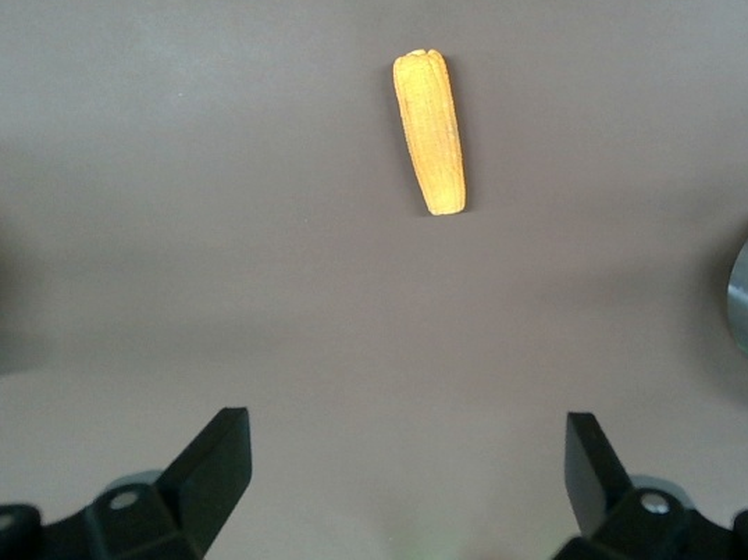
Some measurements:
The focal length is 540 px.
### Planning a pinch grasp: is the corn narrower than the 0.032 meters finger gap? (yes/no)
no

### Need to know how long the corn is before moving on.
0.151 meters

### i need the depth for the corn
0.482 meters

